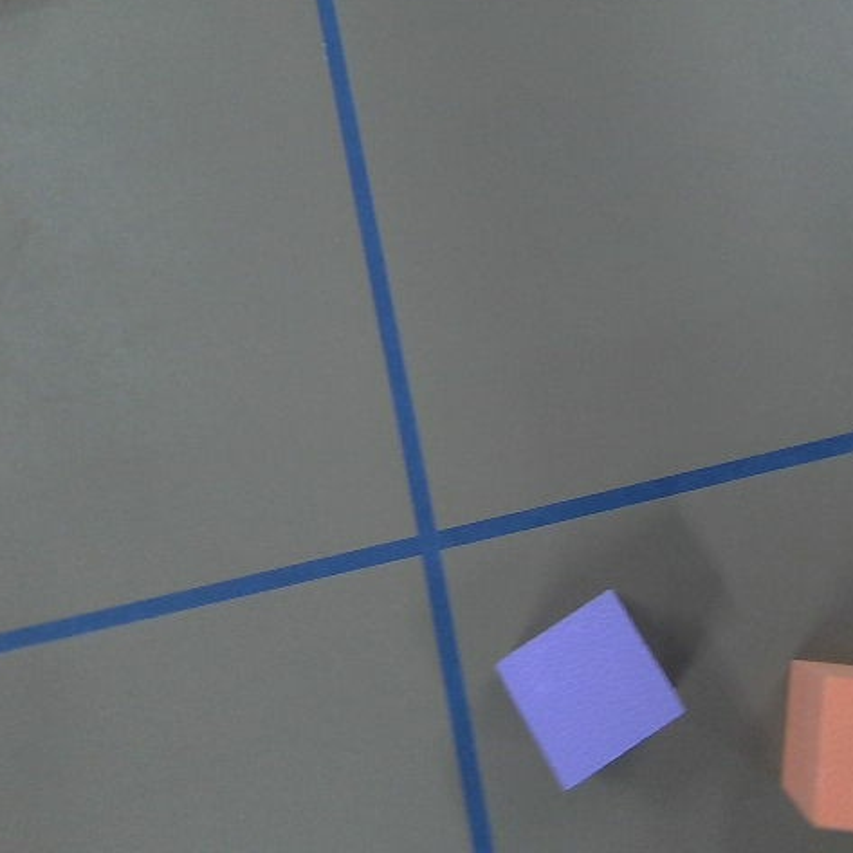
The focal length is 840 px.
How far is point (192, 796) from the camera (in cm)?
41.9
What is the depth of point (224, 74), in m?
0.478
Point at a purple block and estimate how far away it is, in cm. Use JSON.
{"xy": [587, 682], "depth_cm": 36.1}
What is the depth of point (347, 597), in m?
0.431
